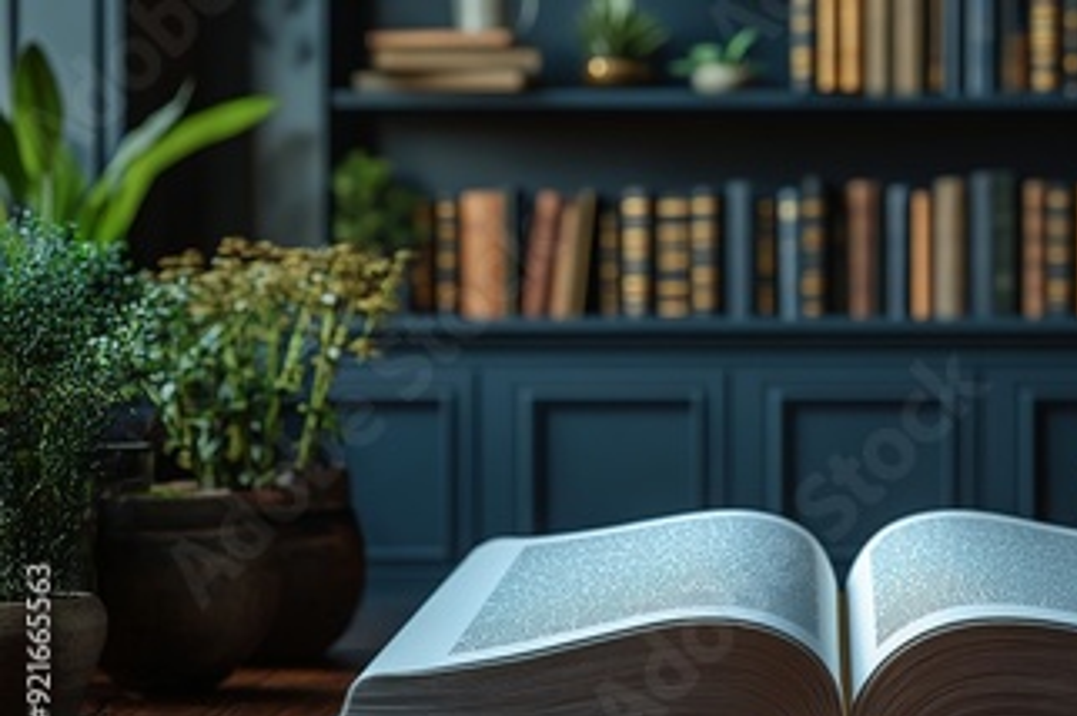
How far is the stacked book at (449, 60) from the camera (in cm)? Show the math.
Endpoints: (369, 60), (542, 60)
Actual size ≈ 33.1 cm
Apparent size = 542 - 369 = 173 px
Focal length ≈ 2240 px
Distance from the camera = focal length × actual size / apparent size = 2240 × 33.1 / 173 = 428.6 cm
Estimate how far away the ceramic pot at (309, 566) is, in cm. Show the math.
Endpoints: (326, 468), (308, 664)
Actual size ≈ 13.6 cm
Apparent size = √((326 - 308)² + (664 - 468)²) = 197 px
Distance from the camera = focal length × actual size / apparent size = 2240 × 13.6 / 197 = 154.6 cm
